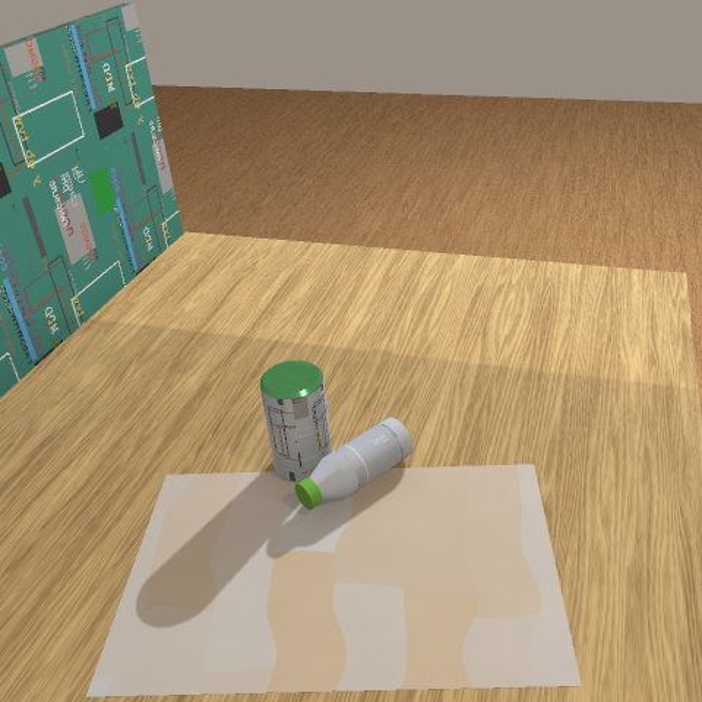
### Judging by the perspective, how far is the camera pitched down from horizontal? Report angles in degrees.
34°.

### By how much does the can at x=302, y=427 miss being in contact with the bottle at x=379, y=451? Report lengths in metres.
0.006 m.

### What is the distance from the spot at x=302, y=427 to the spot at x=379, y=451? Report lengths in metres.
0.087 m.

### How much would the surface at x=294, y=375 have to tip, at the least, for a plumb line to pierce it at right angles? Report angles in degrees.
0°.

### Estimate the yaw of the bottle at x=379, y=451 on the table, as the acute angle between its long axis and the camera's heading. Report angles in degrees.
53°.

